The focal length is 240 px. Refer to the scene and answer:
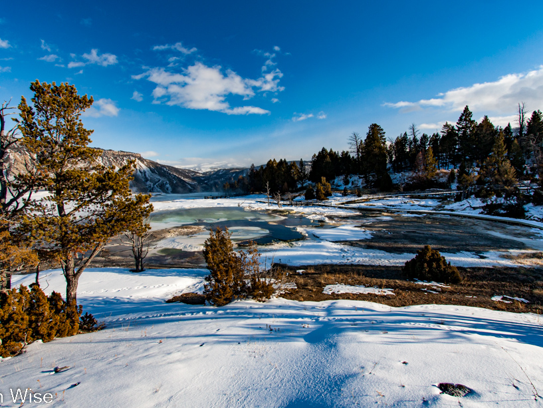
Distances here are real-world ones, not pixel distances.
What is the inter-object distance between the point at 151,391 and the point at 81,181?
6106 mm

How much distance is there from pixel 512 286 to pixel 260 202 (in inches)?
1953

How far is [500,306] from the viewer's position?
8.67m

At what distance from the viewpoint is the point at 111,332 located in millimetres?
6138

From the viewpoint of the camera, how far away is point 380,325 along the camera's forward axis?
6159 mm

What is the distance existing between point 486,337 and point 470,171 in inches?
2325

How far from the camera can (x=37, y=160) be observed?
6.85 meters

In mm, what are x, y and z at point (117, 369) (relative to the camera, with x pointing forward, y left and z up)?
(4109, 2715, -2922)

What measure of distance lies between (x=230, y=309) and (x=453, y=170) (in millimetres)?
65717

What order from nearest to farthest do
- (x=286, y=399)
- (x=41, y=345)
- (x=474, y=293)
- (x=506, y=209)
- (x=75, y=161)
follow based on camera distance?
(x=286, y=399) < (x=41, y=345) < (x=75, y=161) < (x=474, y=293) < (x=506, y=209)

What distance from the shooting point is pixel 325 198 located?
55867mm

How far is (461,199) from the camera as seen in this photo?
41334 millimetres

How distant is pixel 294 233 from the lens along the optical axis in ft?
81.7

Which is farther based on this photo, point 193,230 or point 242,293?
point 193,230

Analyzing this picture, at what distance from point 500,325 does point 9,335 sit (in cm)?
1197

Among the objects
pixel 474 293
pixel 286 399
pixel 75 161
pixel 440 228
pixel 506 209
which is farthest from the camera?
pixel 506 209

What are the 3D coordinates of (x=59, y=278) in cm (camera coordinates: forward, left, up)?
(1244, 1151, -405)

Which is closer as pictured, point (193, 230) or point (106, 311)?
point (106, 311)

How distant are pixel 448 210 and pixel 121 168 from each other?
42.6 metres

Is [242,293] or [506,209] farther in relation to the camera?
[506,209]

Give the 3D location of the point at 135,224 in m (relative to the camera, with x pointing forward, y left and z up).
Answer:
(7.57, 4.40, -0.68)

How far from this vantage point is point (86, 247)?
6.82 m

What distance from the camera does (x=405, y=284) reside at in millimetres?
10924
